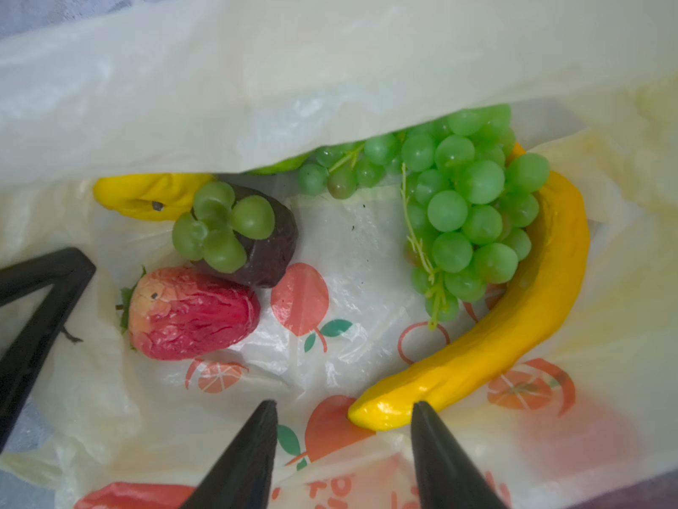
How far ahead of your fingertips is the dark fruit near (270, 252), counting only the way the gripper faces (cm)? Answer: 7.1 centimetres
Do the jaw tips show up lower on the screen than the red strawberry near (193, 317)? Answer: yep
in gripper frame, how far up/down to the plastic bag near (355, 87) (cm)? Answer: up: 9.1 centimetres
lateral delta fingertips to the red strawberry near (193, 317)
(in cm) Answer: left: 8.4 centimetres
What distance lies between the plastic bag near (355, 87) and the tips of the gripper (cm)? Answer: 9.4 centimetres
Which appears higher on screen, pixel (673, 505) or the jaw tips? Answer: the jaw tips
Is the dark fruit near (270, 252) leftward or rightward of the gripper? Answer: left
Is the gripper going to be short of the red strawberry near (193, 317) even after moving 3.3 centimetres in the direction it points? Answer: yep
